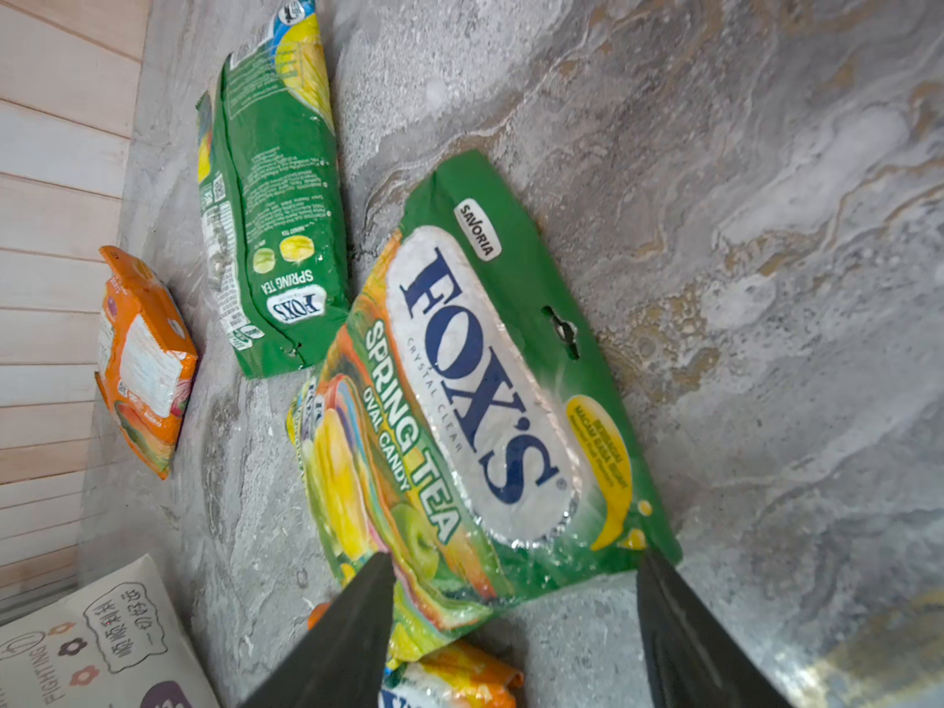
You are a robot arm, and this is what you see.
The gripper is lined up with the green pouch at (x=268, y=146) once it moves 12.1cm to the left and 8.5cm up.
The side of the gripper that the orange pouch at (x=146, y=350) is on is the left.
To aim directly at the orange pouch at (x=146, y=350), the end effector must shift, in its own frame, down.
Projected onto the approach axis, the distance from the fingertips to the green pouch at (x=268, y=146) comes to 14.6cm.
